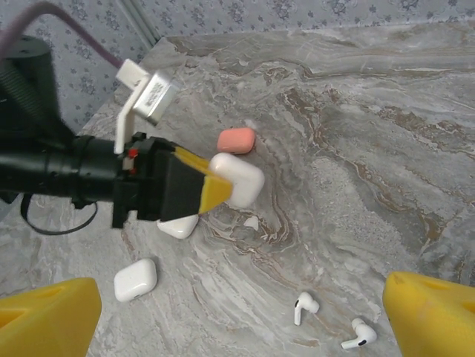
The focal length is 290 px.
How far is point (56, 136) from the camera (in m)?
0.22
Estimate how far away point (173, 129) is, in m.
0.55
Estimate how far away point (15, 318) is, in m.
0.07
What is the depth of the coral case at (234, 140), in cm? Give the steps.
Real size ~ 6.0 cm
Opposite edges: (217, 140), (254, 140)
Size in pixels = 254 - 217 = 37 px
Depth = focal length * real size / size in pixels = 290 * 6.0 / 37 = 47.0 cm
